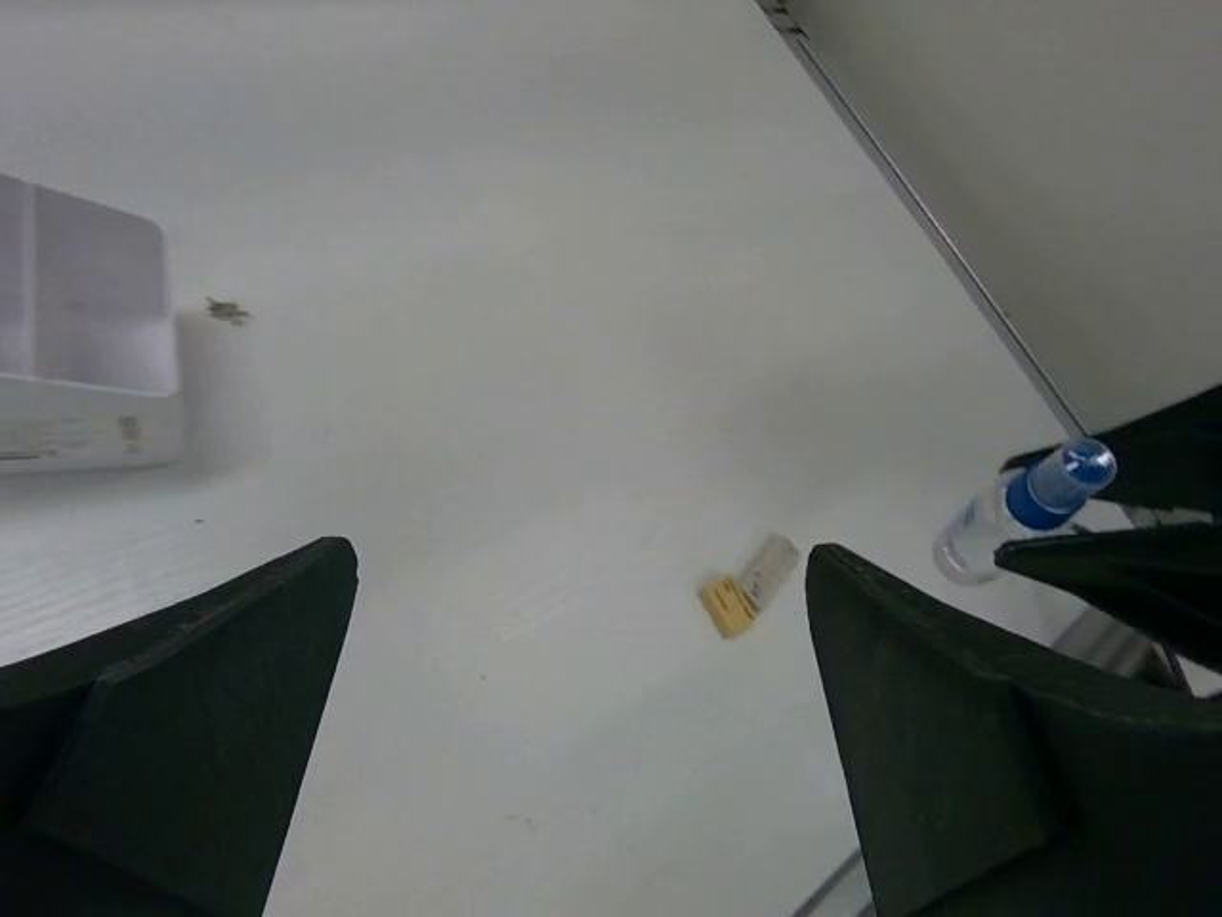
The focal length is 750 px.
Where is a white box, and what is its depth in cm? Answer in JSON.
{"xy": [90, 400], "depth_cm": 29.4}
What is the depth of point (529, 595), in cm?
41.3
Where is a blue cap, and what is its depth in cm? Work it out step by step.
Location: (1054, 488)
Opposite edges: (1012, 517), (1109, 453)
Size in the image = sqrt((1109 - 1012)**2 + (517 - 453)**2) = 116 px
True size ~ 3.7 cm
Depth = focal length * true size / size in the image = 750 * 3.7 / 116 = 23.9 cm
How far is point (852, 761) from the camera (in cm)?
12.1
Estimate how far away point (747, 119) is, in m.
0.68
